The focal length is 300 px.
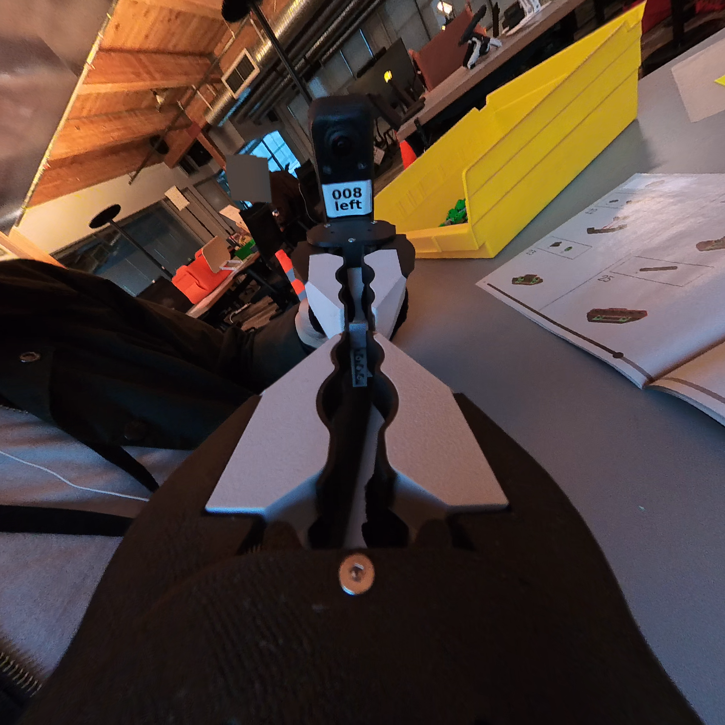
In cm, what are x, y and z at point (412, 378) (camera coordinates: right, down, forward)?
(1.7, 0.6, 10.3)

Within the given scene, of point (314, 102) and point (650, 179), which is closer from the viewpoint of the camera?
point (314, 102)

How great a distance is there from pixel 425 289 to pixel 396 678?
1.267 ft

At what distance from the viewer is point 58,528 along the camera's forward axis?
0.694 ft

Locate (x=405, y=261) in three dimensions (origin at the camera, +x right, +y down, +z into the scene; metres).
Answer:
(0.030, -0.071, 0.214)

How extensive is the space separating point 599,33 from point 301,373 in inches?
21.01

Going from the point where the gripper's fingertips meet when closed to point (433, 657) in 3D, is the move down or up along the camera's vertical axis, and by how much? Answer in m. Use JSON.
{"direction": "down", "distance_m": 0.054}

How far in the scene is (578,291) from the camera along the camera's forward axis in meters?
0.239

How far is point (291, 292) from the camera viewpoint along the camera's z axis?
289.3cm

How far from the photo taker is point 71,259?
461.4 centimetres

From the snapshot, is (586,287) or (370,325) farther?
(586,287)

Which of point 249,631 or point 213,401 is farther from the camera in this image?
point 213,401

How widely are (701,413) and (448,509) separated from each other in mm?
165

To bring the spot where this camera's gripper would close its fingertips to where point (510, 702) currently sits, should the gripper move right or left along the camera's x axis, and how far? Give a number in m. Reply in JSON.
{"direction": "right", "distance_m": 0.020}

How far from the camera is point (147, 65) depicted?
4.091 m

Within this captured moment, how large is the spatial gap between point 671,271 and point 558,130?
0.715ft

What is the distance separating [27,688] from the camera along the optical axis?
0.173 metres

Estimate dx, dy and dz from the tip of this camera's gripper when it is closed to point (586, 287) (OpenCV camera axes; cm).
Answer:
(17.7, -4.6, 8.4)

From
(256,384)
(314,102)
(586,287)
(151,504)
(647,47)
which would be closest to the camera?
(151,504)

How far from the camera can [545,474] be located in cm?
7.1

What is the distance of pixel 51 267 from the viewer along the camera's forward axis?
32.0 cm

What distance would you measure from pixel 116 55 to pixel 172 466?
5960 mm

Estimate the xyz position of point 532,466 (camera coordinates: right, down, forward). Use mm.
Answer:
(41, 25, 73)

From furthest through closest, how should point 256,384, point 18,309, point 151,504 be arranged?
point 256,384 > point 18,309 > point 151,504

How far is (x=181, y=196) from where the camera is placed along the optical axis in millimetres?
4733

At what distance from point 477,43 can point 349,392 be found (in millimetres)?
1843

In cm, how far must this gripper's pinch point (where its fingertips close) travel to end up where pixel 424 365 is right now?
14.9
